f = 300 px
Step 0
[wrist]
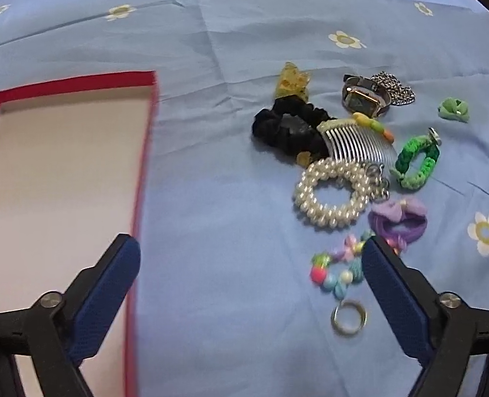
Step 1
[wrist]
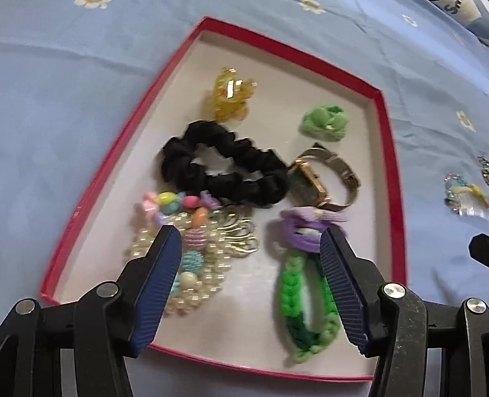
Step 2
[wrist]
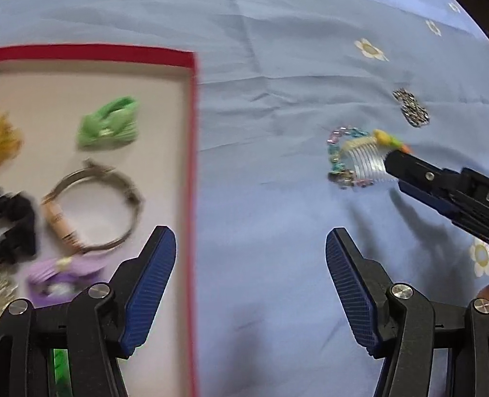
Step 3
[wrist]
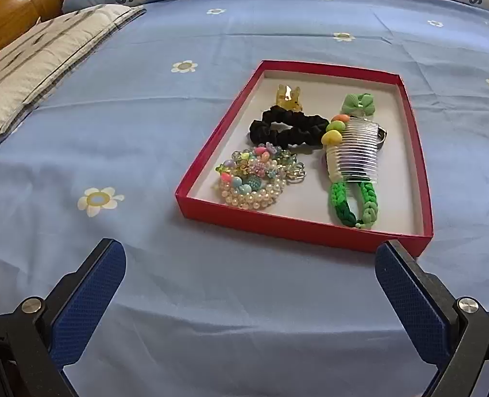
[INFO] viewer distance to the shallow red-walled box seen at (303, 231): 22.4 centimetres
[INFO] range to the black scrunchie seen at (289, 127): 33.0 centimetres
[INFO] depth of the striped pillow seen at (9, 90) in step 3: 40.0 centimetres
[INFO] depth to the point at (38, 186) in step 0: 21.3 centimetres
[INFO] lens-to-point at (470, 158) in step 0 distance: 25.2 centimetres
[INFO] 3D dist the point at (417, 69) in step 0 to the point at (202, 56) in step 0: 28.8 centimetres
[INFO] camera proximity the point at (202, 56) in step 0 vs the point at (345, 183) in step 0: the point at (345, 183) in step 0
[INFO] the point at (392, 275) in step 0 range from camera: 8.7 centimetres
